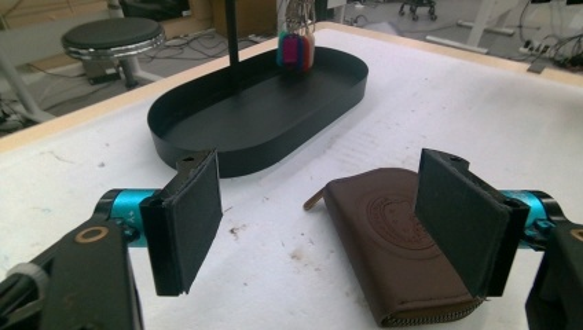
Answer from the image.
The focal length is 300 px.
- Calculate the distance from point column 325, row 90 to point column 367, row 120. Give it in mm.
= 86
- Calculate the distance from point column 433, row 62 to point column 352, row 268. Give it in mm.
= 419
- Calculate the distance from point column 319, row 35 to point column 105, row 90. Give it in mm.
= 1664
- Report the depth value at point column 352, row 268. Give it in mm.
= 201
